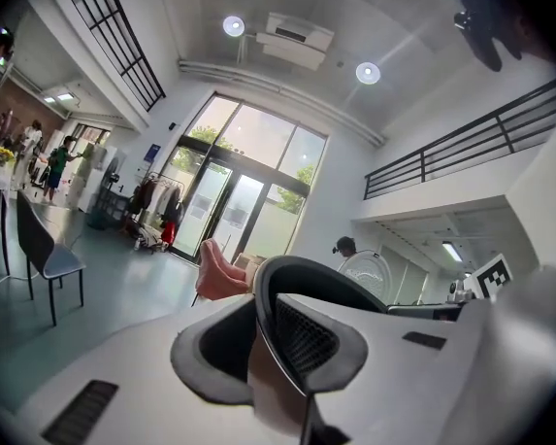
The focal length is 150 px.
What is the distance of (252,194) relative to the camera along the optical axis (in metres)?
3.18

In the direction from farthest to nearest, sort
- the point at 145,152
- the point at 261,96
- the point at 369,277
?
the point at 261,96 > the point at 145,152 > the point at 369,277

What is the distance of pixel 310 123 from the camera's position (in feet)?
11.37

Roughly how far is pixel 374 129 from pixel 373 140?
295mm

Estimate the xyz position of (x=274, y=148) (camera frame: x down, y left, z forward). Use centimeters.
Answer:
(-180.6, 7.5, 333.7)

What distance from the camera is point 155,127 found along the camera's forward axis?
2473 mm

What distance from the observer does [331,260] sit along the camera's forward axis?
3.09 metres

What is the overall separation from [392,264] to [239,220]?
13.971ft

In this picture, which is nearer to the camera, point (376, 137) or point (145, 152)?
point (145, 152)

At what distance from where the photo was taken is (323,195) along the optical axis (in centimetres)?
321.1

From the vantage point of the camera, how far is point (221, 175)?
9.982 feet

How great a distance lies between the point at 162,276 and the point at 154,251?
3.121ft

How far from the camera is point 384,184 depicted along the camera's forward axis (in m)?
2.80

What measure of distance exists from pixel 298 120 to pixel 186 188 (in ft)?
10.91

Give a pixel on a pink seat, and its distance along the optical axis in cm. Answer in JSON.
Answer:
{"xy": [216, 271], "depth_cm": 139.1}

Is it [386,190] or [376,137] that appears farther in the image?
[376,137]

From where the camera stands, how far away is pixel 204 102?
9.645 ft

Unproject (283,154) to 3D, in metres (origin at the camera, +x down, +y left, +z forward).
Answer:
(-1.657, -0.157, 3.365)
